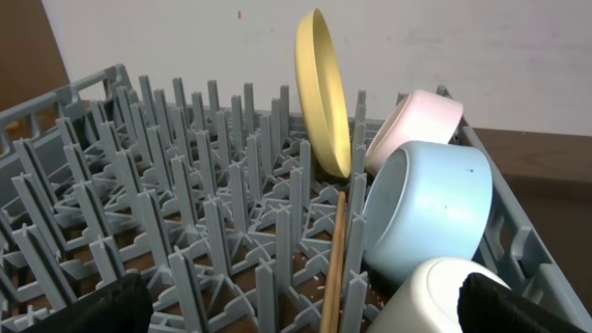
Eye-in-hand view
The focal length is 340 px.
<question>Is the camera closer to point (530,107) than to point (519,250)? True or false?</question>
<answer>false</answer>
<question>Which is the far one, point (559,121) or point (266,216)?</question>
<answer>point (559,121)</answer>
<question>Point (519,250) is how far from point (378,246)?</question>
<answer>9.2 centimetres</answer>
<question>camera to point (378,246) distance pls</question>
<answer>22.6 centimetres</answer>
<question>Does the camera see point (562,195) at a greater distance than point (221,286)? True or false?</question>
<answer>true</answer>
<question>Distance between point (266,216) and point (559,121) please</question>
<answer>53.9 centimetres</answer>
